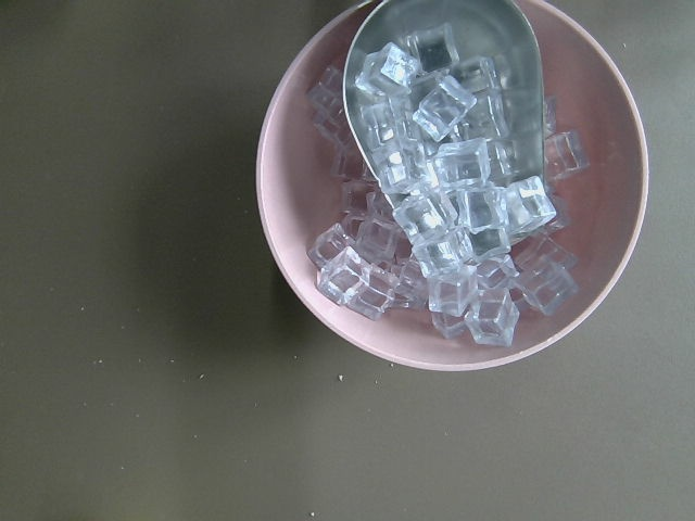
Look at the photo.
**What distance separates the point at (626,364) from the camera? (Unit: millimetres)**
Looks like 355 mm.

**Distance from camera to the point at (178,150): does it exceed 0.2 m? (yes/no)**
Yes

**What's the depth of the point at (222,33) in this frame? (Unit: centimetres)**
35.5 cm.

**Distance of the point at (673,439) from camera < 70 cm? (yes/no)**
Yes

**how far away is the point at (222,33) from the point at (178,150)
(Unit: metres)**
Around 0.088 m, point to point.

